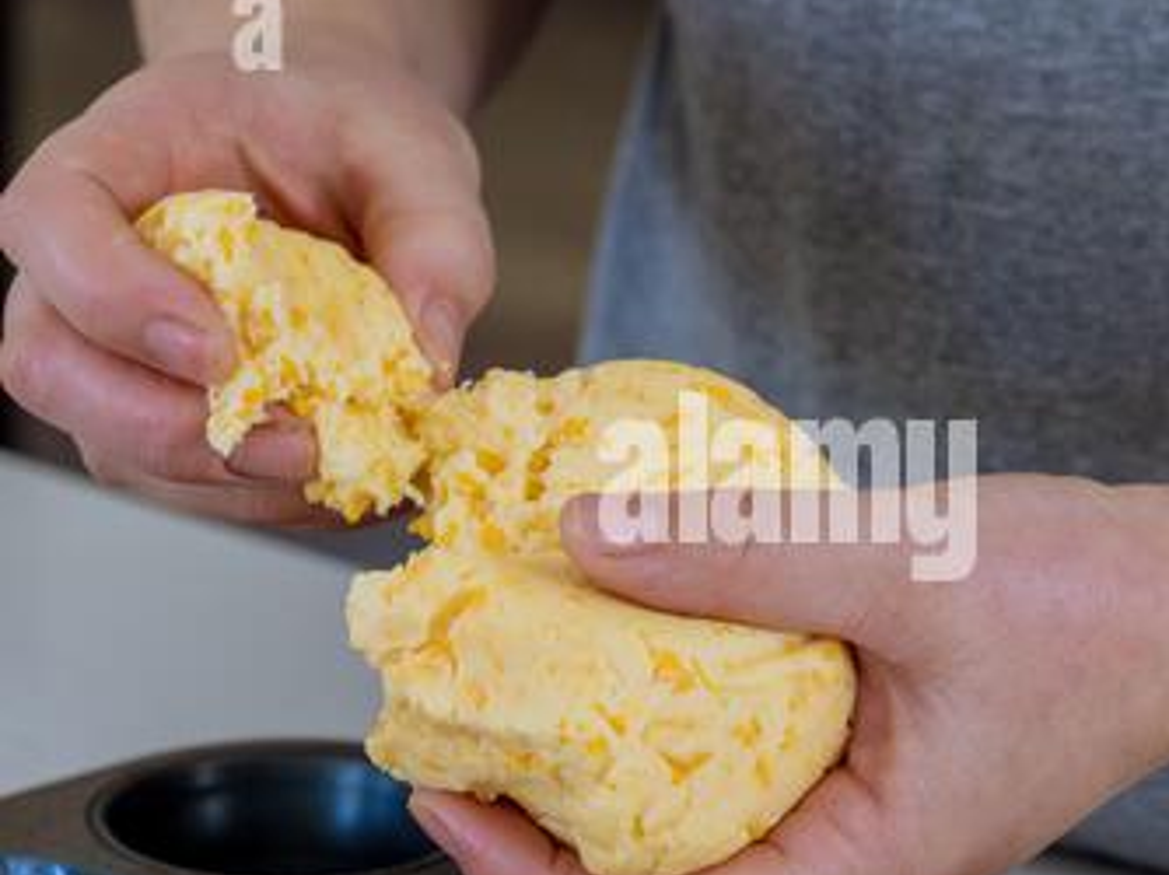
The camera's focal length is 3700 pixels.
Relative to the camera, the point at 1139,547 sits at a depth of 0.74 meters.
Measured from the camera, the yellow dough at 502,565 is 0.74 meters away.
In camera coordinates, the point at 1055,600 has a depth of 0.72 meters.
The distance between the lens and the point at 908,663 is 0.73 meters.
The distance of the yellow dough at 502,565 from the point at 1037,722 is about 0.11 meters.
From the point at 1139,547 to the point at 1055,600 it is 0.02 meters.
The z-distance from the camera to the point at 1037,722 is 0.73 meters.
